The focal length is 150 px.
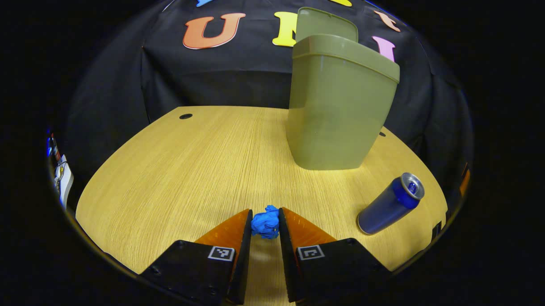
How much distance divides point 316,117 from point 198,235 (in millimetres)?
259

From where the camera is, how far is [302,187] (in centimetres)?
23.9

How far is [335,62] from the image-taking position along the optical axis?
146 mm

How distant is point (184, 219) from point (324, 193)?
0.758ft

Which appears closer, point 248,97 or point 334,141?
point 334,141

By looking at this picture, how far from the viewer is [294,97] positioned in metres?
0.276

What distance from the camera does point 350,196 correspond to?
225 mm

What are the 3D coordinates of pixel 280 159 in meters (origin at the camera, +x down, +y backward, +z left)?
(0.015, -0.303, -0.017)

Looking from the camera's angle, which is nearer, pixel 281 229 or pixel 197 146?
pixel 281 229

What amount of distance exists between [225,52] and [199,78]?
7.15 inches

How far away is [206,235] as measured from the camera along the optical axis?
3.14 inches

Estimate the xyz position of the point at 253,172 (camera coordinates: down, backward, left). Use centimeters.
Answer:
(4.1, -26.0, 3.6)

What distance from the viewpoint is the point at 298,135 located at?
10.22 inches

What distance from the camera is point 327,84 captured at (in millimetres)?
172

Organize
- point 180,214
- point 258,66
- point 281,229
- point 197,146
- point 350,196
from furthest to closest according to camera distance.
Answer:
point 258,66 > point 197,146 > point 350,196 > point 180,214 > point 281,229

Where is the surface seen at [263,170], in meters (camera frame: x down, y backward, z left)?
(0.038, -0.266, 0.016)

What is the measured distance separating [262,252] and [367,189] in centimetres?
23.9

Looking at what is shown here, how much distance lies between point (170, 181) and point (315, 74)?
0.314 meters

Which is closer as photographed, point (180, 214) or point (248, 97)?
point (180, 214)

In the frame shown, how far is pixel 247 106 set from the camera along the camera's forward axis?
25.20 inches

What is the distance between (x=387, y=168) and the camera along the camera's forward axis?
314 millimetres

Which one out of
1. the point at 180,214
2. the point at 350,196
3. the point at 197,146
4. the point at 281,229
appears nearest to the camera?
the point at 281,229

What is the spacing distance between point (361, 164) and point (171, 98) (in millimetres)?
842
